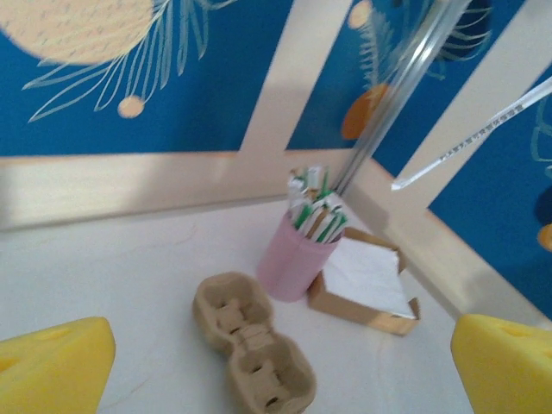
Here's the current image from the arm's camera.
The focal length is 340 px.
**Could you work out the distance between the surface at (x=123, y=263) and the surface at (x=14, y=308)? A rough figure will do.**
15 centimetres

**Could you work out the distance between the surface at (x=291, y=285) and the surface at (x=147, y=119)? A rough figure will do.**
37 centimetres

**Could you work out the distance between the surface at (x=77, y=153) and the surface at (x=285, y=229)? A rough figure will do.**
34 centimetres

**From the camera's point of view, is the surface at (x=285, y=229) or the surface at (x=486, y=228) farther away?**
the surface at (x=486, y=228)

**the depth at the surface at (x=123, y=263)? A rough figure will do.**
56 centimetres

